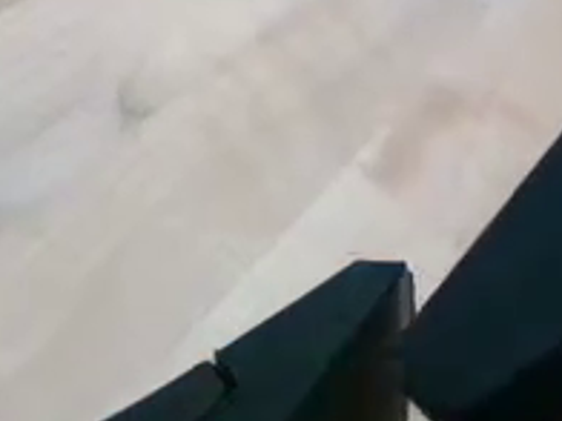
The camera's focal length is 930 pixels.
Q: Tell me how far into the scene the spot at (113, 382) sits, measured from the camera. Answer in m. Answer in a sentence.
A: The z-distance from the camera to the spot at (113, 382) is 0.224 m.
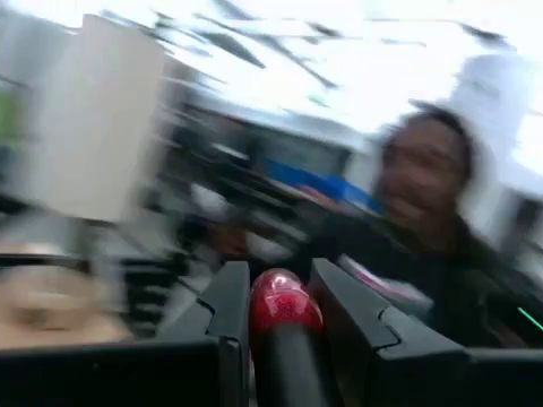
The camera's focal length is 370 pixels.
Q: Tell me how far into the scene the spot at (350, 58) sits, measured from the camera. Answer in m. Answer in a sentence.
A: The z-distance from the camera to the spot at (350, 58) is 3.416 m.
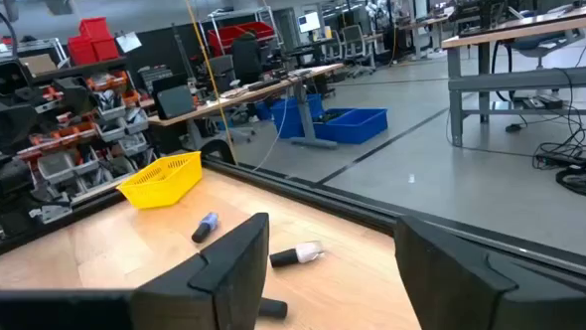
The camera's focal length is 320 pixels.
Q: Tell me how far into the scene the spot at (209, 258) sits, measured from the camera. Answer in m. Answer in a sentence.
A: The z-distance from the camera to the spot at (209, 258) is 0.071 m.
